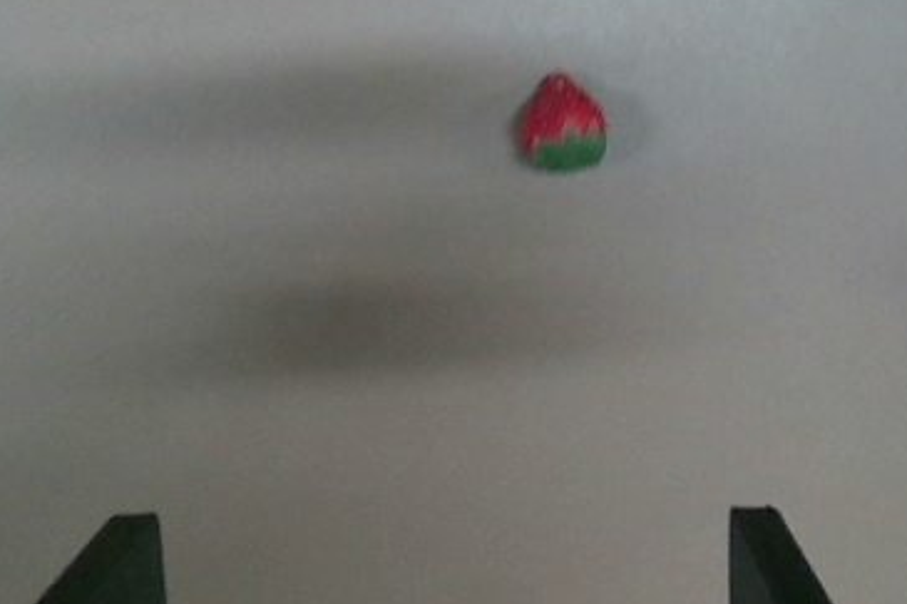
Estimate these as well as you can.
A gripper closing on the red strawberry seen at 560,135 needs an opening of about 0.031 m.
